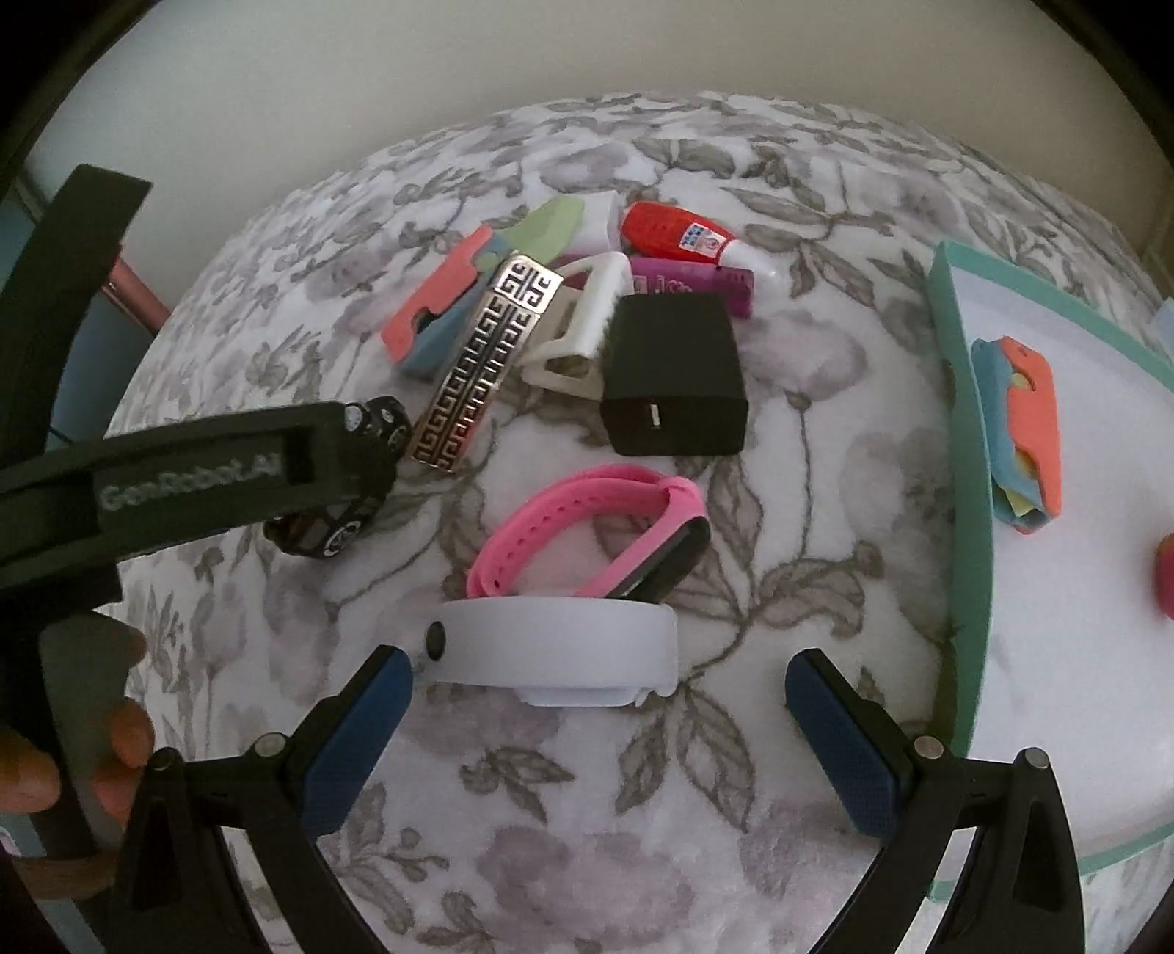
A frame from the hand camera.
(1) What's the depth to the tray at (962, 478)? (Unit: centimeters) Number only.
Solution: 11
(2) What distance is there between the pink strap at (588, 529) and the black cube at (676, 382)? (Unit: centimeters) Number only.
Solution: 5
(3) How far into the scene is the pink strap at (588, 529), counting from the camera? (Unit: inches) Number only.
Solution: 6
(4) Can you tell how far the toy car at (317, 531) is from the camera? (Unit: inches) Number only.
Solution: 6
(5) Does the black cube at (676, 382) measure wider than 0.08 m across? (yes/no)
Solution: No
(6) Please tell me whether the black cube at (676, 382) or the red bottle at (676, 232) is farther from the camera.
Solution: red bottle
